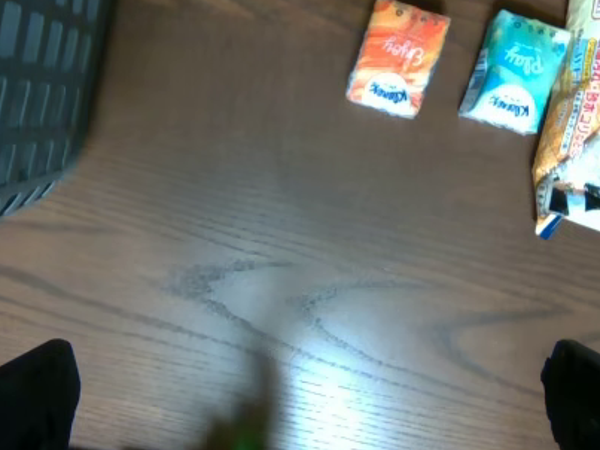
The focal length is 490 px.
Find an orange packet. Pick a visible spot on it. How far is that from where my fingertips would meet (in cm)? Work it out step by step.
Where the fingertips would meet: pixel (301, 370), depth ~ 9.5 cm
Orange packet: pixel (407, 32), depth ~ 32.8 cm
Ahead = object depth - fingertip depth = 32.8 - 9.5 = 23.3 cm
Right of the fingertips ~ 7.0 cm
Down from the fingertips ~ -14.7 cm
Total distance = sqrt(ahead**2 + right**2 + down**2) = sqrt(23.3**2 + 7.0**2 + (-14.7)**2) = 28.4 cm
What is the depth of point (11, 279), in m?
0.399
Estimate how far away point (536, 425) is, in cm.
39.5
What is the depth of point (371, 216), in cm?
37.9
